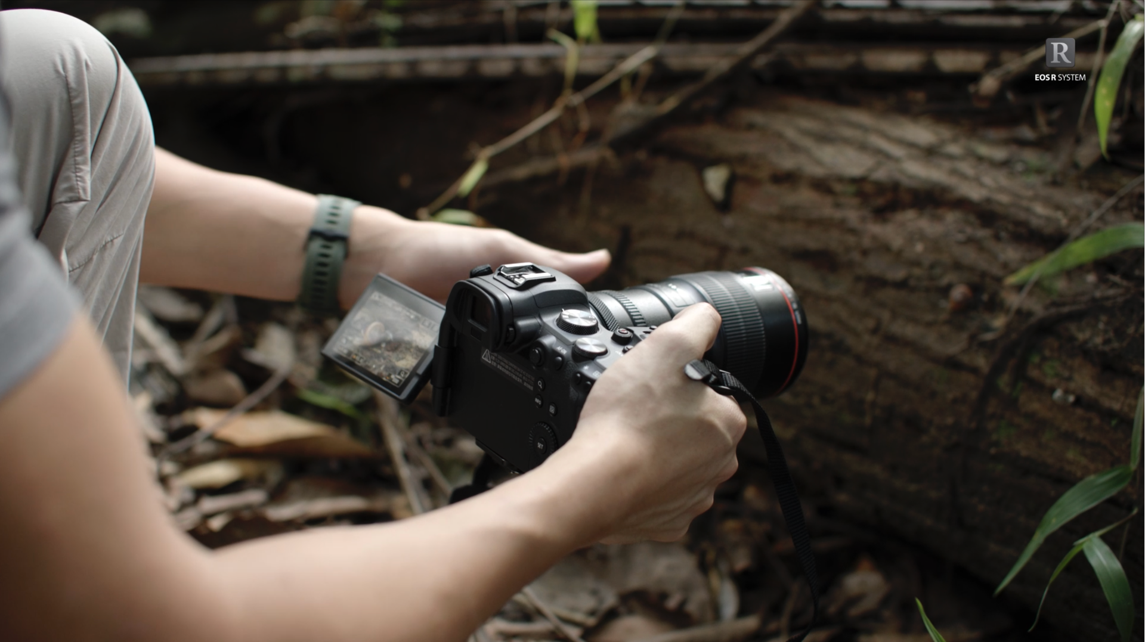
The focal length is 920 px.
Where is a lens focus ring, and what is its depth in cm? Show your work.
Position in the image: (736, 325)
Edges: (717, 272), (757, 382)
Span in pixels = sqrt((757 - 717)^2 + (382 - 272)^2) = 117 px
Physical span ≈ 7.1 cm
Distance = focal length * physical span / span in pixels = 920 * 7.1 / 117 = 55.8 cm
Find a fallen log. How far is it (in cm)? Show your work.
Position in the image: (899, 322)
Edges: (665, 129), (1142, 551)
Span in pixels = sqrt((1142 - 665)^2 + (551 - 129)^2) = 637 px
Physical span ≈ 45.8 cm
Distance = focal length * physical span / span in pixels = 920 * 45.8 / 637 = 66.1 cm
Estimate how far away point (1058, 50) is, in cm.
64.6
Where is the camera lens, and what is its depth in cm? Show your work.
Position in the image: (742, 329)
Edges: (591, 293), (806, 343)
Span in pixels = sqrt((806 - 591)^2 + (343 - 293)^2) = 221 px
Physical span ≈ 13.6 cm
Distance = focal length * physical span / span in pixels = 920 * 13.6 / 221 = 56.6 cm
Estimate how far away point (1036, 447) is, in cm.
60.8
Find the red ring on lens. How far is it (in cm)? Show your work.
Position in the image: (792, 324)
Edges: (770, 270), (786, 389)
Span in pixels = sqrt((786 - 770)^2 + (389 - 270)^2) = 120 px
Physical span ≈ 7.5 cm
Distance = focal length * physical span / span in pixels = 920 * 7.5 / 120 = 57.5 cm
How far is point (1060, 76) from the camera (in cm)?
65.4
